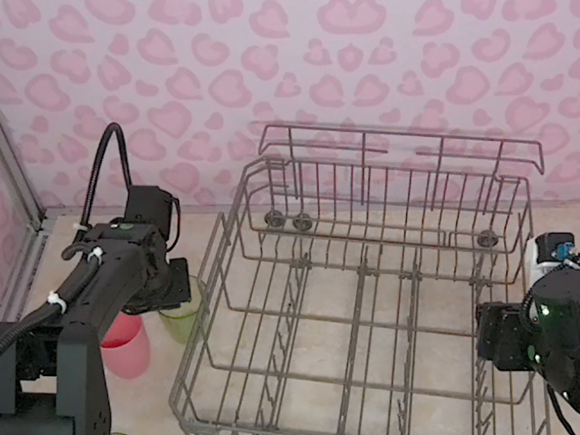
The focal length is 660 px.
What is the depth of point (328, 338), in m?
1.044
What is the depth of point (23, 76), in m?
1.048
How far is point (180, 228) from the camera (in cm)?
86.2
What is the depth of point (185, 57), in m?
1.028
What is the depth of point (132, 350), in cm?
92.3
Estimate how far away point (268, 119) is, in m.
1.117
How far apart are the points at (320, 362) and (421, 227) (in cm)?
30.7
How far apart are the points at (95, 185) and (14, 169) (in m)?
0.440
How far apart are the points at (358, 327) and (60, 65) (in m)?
0.624
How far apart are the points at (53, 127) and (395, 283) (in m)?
0.638
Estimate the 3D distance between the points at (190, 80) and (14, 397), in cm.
65.8
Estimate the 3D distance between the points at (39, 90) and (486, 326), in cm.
81.1
